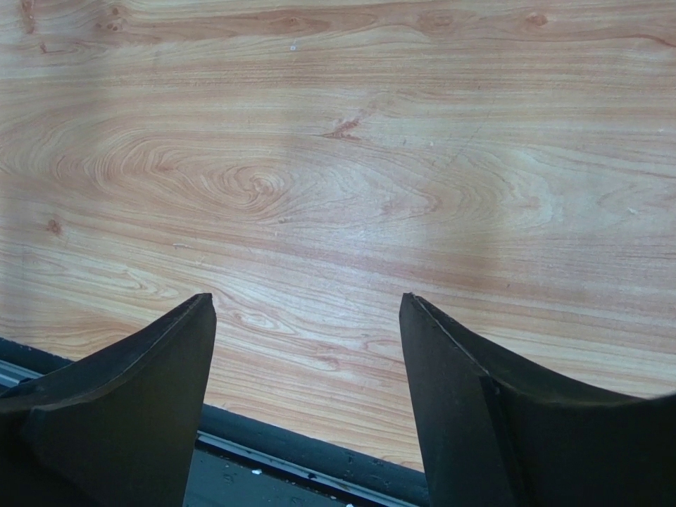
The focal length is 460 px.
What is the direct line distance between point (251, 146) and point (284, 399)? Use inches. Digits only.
6.8
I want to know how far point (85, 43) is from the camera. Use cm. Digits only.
32.4
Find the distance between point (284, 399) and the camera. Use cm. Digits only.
31.2
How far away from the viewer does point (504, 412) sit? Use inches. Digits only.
2.7
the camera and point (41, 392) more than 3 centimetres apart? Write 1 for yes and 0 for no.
1
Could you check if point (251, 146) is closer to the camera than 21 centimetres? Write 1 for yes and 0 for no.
0
